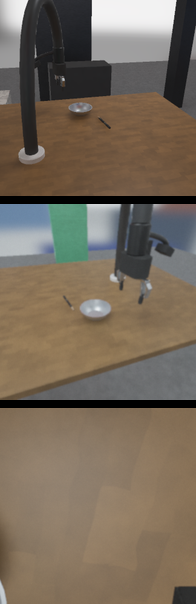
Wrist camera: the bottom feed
Operator: Find the depth of the point at (13,421).
Robot: about 23.8cm
Operator: For this image, determine the depth of the point at (20,534).
Robot: about 27.6cm
Operator: Estimate how far from the lens the point at (92,520) is.
Robot: about 27.6cm
Operator: In this picture, how far from the camera is the point at (59,571)?
Robot: about 29.4cm
